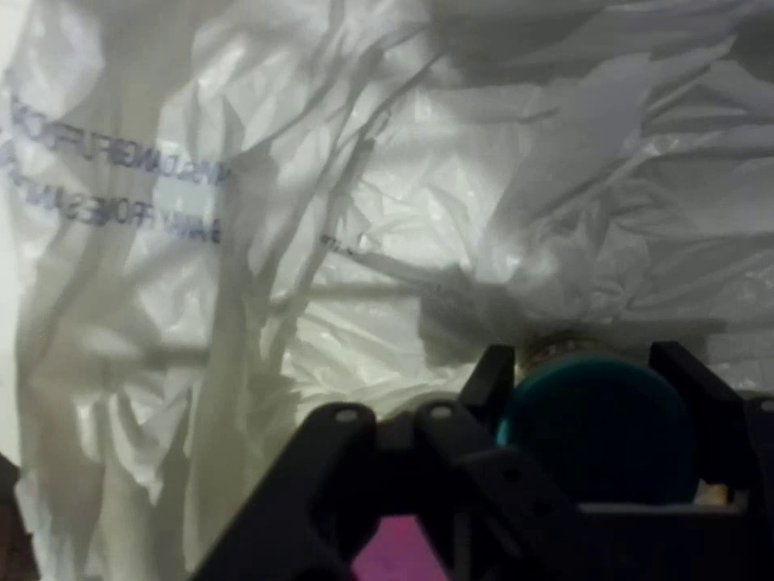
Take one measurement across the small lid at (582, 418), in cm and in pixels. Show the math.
Actual span ≈ 4.6 cm
Edges: (509, 398), (696, 450)
Span in the image = √((696 − 509)² + (450 − 398)²) = 194 px
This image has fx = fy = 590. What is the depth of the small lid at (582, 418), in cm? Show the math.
Depth = focal length × actual span / span in the image = 590 × 4.6 / 194 = 14.0 cm
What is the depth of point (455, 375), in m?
0.184
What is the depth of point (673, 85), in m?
0.157
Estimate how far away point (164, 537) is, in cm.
14.0
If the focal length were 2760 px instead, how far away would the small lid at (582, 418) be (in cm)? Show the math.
Depth = focal length × actual span / span in the image = 2760 × 4.6 / 194 = 65.4 cm
